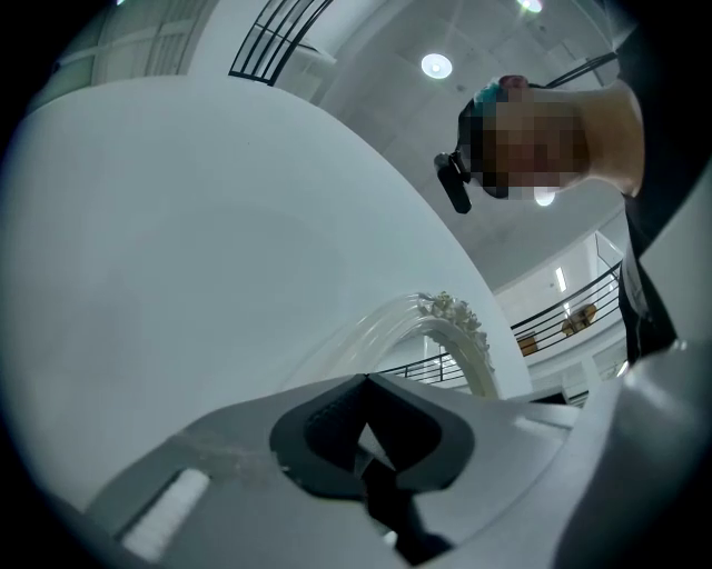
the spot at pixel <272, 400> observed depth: 6.6 centimetres
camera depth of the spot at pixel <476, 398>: 6.2 centimetres
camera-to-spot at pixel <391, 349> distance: 18.4 centimetres
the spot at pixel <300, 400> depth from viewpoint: 6.9 centimetres
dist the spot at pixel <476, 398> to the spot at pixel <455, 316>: 28.1 centimetres
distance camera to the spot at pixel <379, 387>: 9.0 centimetres
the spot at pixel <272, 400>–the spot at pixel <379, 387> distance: 5.9 centimetres
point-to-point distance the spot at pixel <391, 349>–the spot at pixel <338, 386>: 10.6 centimetres
